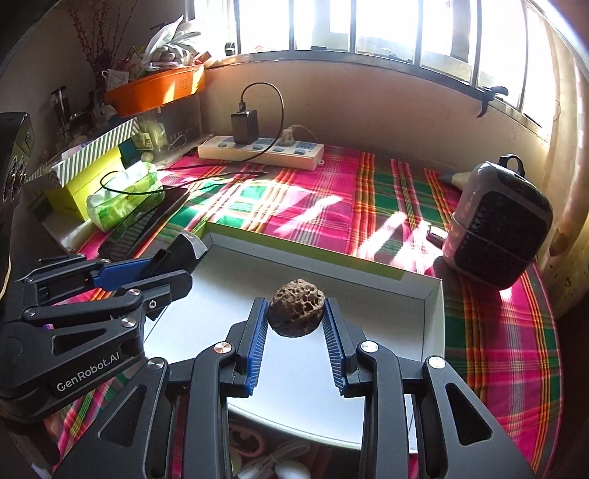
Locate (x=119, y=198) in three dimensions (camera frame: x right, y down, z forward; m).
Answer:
(-0.270, -0.076, 0.271)

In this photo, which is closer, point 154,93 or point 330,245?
point 330,245

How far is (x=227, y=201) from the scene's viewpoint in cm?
30.9

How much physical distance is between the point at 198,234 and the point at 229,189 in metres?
0.138

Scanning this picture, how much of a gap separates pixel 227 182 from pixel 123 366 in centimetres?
32.6

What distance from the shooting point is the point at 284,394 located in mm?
143

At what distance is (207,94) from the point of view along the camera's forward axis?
47.9 centimetres

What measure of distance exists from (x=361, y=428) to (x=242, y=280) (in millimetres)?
168

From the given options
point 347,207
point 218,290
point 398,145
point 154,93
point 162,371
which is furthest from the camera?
point 398,145

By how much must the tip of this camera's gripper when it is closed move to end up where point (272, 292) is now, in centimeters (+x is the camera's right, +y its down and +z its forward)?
(-2.0, 0.5, 7.6)

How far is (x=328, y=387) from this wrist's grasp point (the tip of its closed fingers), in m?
0.075

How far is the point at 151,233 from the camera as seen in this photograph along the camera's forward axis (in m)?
0.262

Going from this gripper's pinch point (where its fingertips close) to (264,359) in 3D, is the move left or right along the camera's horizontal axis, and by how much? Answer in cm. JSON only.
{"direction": "left", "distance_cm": 2.3}

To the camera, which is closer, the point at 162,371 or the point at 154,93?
the point at 162,371

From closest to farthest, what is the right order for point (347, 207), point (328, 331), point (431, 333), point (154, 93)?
1. point (328, 331)
2. point (431, 333)
3. point (347, 207)
4. point (154, 93)

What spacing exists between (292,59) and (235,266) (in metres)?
0.467

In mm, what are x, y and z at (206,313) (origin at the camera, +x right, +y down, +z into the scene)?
(-78, 60, 189)

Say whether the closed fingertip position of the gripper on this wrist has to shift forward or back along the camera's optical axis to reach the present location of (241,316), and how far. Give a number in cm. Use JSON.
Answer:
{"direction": "forward", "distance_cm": 5.9}

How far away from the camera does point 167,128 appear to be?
0.425m

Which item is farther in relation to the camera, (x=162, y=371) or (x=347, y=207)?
(x=347, y=207)

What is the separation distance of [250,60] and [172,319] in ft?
1.848

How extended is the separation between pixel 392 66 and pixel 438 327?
0.473 m

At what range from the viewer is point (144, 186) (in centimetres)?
29.7

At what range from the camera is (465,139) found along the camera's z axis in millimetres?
347

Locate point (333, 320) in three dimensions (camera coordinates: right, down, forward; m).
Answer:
(0.018, 0.033, 0.097)

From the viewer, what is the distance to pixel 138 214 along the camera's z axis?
290 millimetres

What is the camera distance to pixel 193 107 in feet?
1.523
